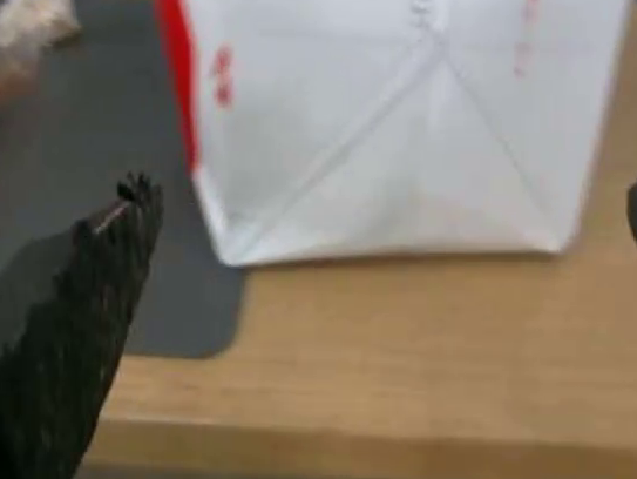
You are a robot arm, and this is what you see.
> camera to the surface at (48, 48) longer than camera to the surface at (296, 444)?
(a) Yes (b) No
(a) Yes
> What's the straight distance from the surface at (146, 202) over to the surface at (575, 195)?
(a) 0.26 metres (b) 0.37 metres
(a) 0.26 metres
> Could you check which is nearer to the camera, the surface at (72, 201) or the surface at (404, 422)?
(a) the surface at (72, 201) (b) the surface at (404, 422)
(b) the surface at (404, 422)
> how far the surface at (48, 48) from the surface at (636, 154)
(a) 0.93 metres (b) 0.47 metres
(b) 0.47 metres
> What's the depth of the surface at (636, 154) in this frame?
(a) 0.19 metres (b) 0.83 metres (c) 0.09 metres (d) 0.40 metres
(d) 0.40 metres
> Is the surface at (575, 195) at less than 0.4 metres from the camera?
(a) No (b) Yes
(b) Yes
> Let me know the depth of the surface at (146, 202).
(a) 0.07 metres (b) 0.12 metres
(b) 0.12 metres
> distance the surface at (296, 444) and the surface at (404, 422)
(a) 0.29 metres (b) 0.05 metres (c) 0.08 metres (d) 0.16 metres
(b) 0.05 metres
